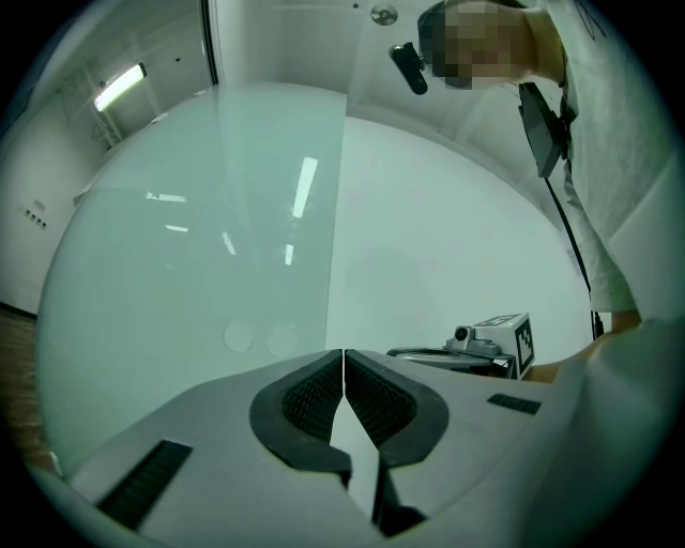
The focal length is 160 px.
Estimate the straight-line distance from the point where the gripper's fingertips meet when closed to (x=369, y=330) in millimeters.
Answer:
359

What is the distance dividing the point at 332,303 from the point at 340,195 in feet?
1.35

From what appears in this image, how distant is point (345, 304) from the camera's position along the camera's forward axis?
0.46 metres

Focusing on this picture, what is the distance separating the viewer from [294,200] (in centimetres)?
55.9

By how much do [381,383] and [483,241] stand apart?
2.738 ft

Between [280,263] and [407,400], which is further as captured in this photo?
[280,263]

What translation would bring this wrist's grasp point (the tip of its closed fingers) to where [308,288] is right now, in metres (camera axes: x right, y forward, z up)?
(-0.107, 0.356, 0.006)

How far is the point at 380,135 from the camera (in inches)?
32.64

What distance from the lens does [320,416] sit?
7.7cm

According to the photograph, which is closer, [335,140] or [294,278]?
[294,278]

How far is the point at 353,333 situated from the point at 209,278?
1.532ft

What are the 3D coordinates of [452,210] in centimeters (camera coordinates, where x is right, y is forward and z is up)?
(50.0, 63.0, 28.4)

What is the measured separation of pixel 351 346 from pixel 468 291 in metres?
0.47

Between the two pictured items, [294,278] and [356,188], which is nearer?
[294,278]

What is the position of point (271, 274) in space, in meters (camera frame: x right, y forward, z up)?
(-0.213, 0.460, -0.006)

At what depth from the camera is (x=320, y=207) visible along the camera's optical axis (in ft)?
1.85

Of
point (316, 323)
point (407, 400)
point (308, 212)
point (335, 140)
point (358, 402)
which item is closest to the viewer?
point (407, 400)

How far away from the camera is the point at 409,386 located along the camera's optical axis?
0.06 metres

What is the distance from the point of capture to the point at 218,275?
0.43m

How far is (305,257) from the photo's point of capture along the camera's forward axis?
1.624ft

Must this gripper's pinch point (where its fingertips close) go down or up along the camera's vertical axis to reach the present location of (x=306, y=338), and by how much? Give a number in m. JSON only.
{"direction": "down", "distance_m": 0.129}

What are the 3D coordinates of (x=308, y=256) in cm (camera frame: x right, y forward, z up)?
(-10.6, 49.7, 5.0)

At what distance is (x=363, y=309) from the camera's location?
1.513 ft

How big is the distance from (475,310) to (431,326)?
212 millimetres

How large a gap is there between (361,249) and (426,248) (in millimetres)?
247

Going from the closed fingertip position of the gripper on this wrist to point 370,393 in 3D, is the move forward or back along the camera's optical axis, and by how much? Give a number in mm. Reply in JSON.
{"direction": "back", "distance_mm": 33}

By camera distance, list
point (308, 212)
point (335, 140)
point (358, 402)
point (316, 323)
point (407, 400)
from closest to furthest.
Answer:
point (407, 400) < point (358, 402) < point (316, 323) < point (308, 212) < point (335, 140)
